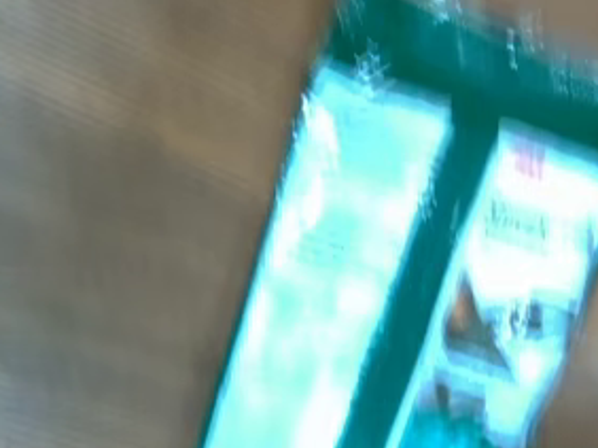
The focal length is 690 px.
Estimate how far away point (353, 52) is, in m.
0.252
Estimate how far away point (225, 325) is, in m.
0.261
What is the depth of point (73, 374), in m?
0.254
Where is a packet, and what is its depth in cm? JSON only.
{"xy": [473, 130], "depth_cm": 25.5}
